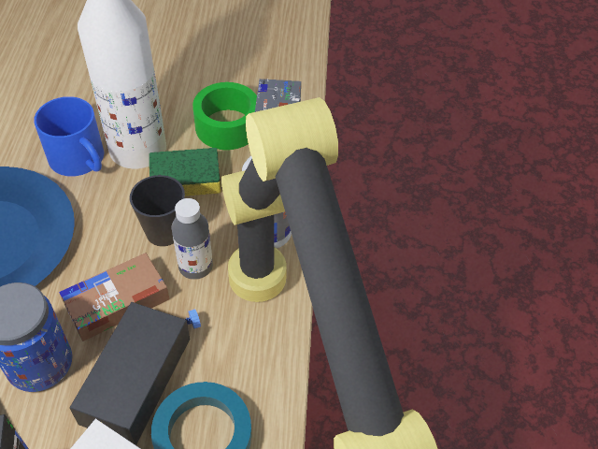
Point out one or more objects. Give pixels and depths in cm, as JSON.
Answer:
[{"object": "box", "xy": [113, 295], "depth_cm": 94.9}, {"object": "sponge", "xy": [189, 169], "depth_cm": 108.3}]

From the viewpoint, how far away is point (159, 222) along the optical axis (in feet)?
3.213

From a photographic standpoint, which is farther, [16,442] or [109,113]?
[109,113]

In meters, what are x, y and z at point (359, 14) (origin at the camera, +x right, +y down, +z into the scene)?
(0.204, -0.710, 2.518)

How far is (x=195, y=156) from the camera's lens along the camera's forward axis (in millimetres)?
1099

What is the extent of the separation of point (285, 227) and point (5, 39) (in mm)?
658

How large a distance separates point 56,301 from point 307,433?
799 mm

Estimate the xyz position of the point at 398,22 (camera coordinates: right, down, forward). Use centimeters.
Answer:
(33.4, -67.6, 249.6)

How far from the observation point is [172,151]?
1105 mm

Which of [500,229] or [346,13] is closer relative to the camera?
[500,229]

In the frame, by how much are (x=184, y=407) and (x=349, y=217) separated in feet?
3.793

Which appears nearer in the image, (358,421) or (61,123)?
(358,421)

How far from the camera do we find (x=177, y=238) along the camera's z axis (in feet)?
3.089

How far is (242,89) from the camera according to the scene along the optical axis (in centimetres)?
116.8

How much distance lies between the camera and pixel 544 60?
2.397 metres

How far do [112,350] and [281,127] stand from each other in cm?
41.1

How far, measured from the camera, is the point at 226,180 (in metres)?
0.840

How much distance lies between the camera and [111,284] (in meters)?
0.959
